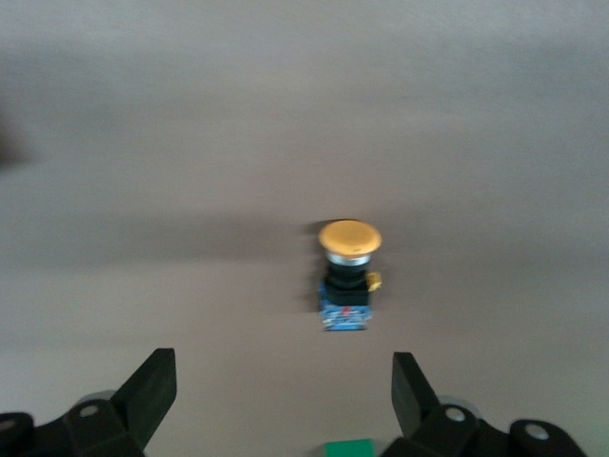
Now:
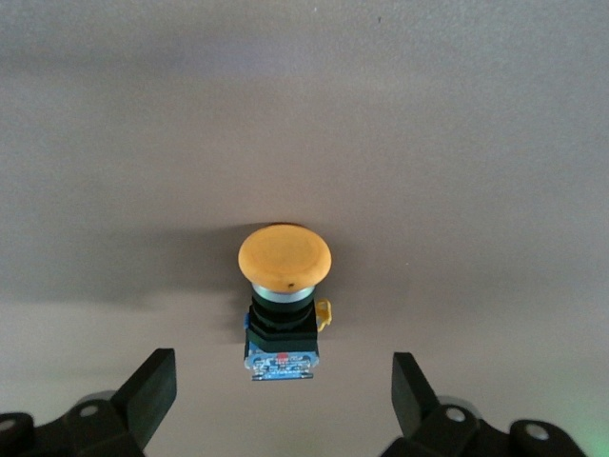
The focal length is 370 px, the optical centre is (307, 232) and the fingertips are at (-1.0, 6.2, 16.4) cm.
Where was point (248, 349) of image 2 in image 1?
[323, 304]
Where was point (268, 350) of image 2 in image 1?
[336, 304]
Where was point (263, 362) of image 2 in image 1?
[332, 314]
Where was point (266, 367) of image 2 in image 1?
[334, 319]
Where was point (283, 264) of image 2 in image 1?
[349, 239]
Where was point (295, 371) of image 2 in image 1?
[354, 323]
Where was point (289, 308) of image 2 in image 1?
[352, 270]
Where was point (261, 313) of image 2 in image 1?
[332, 275]
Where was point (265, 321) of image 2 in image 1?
[335, 281]
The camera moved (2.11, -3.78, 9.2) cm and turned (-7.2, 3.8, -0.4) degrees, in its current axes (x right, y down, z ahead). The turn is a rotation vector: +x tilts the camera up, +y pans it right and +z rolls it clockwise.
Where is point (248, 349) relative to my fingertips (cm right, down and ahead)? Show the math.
Same point in image 1: (323, 304)
Lens distortion: small
Without the rotation = (323, 304) rotated by (7.2, -3.8, 0.4) degrees = (298, 257)
Disparity in y = 257 − 349 = -92 px
Pixels from centre = 257 − 232 = 25 px
Depth = (focal length × move down − pixels from centre × move ahead) / disparity = (370 × (-3.78) − 25 × 9.2) / (-92) = (-1398.6 − 230) / (-92) = -1628.6 / (-92) = 17.7 cm
Right of the camera = (x − centre x) × depth / focal length = (248 − 307) × 17.7 / 370 = -2.8 cm
Down from the camera = (y − centre y) × depth / focal length = (349 − 232) × 17.7 / 370 = 5.6 cm
From the fingertips = (right, down, depth) − fingertips = (-2.8, 5.6, 17.7) − (-1.0, 6.2, 16.4) = (-1.8, -0.6, 1.3) cm
Would closing now pinch that exact spot? maybe
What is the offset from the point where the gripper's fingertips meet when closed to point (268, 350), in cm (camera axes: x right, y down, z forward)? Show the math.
Same point in image 1: (336, 304)
Lens distortion: small
Without the rotation = (336, 304) rotated by (7.2, -3.8, 0.4) degrees = (311, 257)
Disparity in y = 257 − 350 = -93 px
Pixels from centre = 257 − 232 = 25 px
Depth = (focal length × move down − pixels from centre × move ahead) / disparity = (370 × (-3.78) − 25 × 9.2) / (-93) = (-1398.6 − 230) / (-93) = -1628.6 / (-93) = 17.5 cm
Right of the camera = (x − centre x) × depth / focal length = (268 − 307) × 17.5 / 370 = -1.8 cm
Down from the camera = (y − centre y) × depth / focal length = (350 − 232) × 17.5 / 370 = 5.6 cm
From the fingertips = (right, down, depth) − fingertips = (-1.8, 5.6, 17.5) − (-1.0, 6.2, 16.4) = (-0.8, -0.6, 1.1) cm
Would closing now pinch that exact spot? maybe
